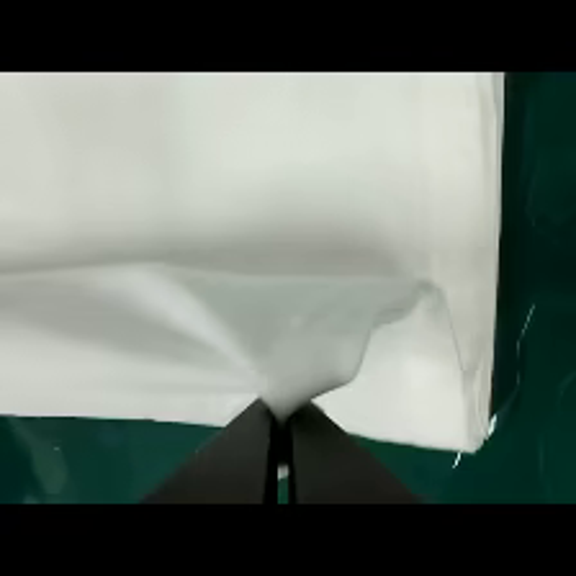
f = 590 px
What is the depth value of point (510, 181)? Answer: Roughly 20.6 centimeters from the viewpoint.
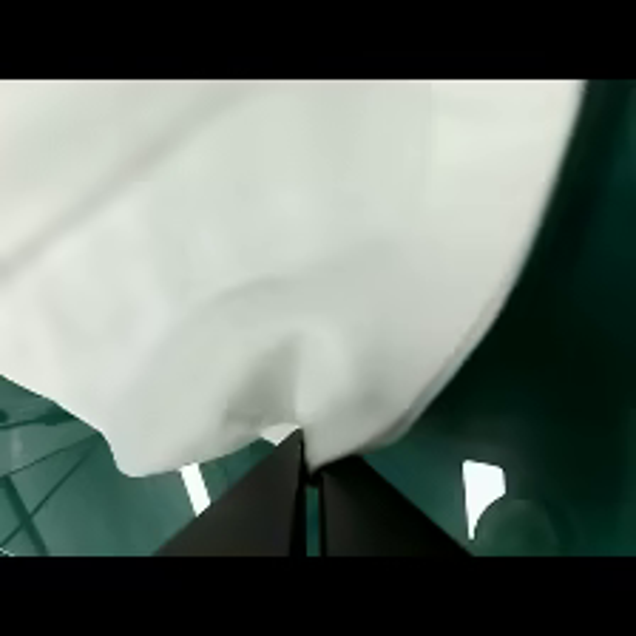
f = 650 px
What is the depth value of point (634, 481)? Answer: Roughly 13.5 centimeters from the viewpoint.
